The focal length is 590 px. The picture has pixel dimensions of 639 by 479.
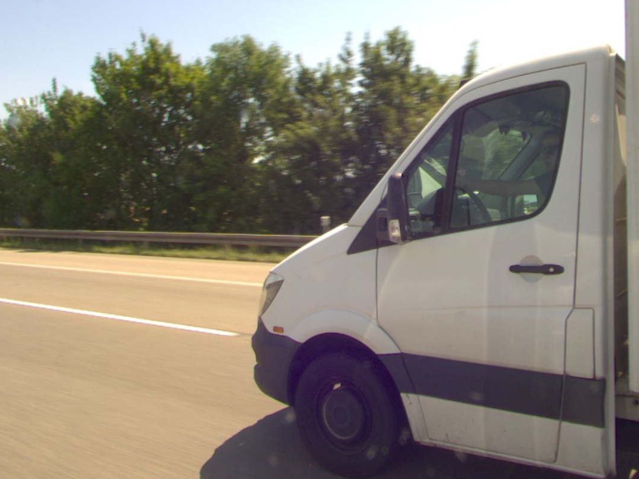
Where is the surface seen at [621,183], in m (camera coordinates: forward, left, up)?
(2.70, -1.46, 0.26)

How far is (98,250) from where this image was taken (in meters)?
22.7

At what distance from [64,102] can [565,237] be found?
32.0 m

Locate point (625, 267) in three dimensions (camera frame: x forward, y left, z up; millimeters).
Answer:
(2443, -1334, -119)

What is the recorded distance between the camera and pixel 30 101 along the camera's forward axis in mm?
33565

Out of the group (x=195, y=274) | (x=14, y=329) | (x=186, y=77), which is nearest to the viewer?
(x=14, y=329)

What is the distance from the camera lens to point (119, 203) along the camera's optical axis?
27.8 metres

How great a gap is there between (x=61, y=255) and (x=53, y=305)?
11.9 meters

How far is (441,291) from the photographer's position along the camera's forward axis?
300 centimetres

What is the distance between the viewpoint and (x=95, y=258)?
19.6m

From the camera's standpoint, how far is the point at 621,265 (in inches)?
96.4

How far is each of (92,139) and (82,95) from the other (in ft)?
14.4

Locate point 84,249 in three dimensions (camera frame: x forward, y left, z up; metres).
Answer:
(23.42, 8.88, -0.31)

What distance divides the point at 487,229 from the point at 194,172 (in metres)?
22.3

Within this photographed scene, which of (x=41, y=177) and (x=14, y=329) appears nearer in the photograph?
(x=14, y=329)

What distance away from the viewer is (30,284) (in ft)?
41.9

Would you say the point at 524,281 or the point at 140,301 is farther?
the point at 140,301

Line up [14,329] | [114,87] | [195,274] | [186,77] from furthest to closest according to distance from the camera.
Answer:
[114,87]
[186,77]
[195,274]
[14,329]

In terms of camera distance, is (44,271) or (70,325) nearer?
(70,325)

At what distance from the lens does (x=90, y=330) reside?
7825mm

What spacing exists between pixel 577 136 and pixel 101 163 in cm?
2751

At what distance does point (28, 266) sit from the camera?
16.9m

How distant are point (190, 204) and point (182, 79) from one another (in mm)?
5443
